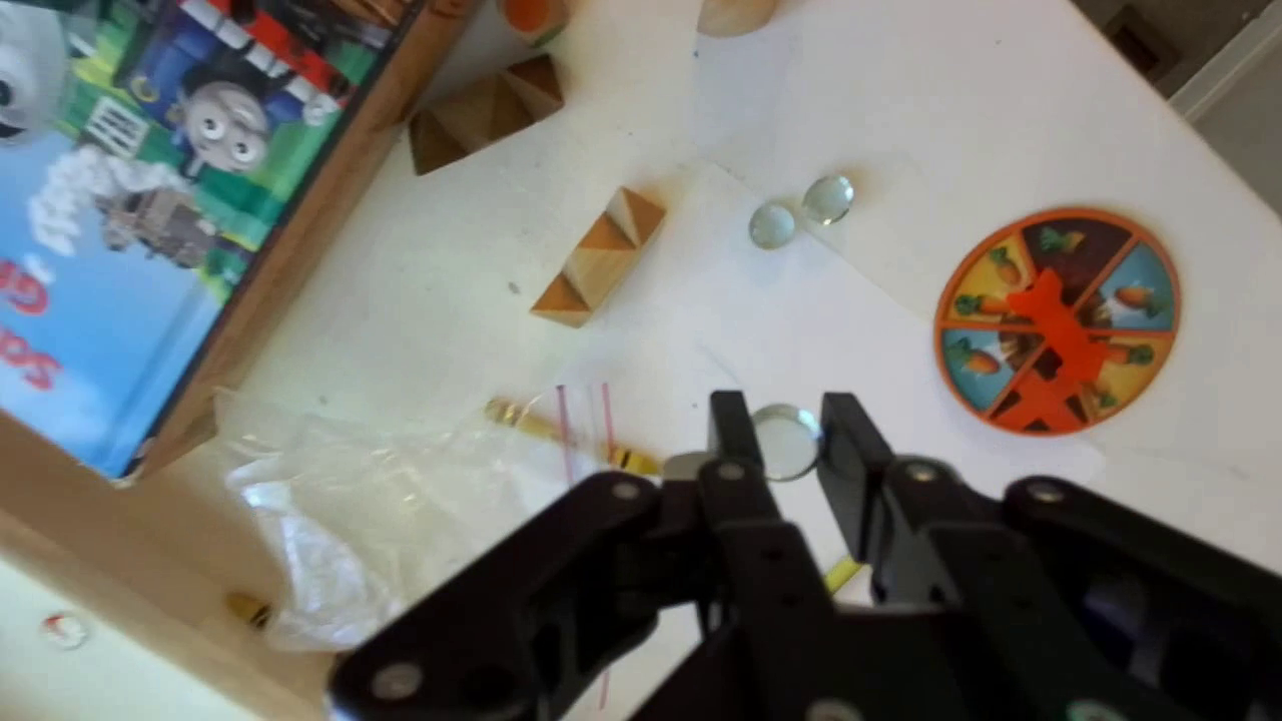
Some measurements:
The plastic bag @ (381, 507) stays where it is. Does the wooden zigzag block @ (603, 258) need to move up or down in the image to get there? down
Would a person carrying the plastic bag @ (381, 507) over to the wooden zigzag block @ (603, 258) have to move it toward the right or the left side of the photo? right
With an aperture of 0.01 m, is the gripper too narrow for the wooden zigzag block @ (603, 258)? yes
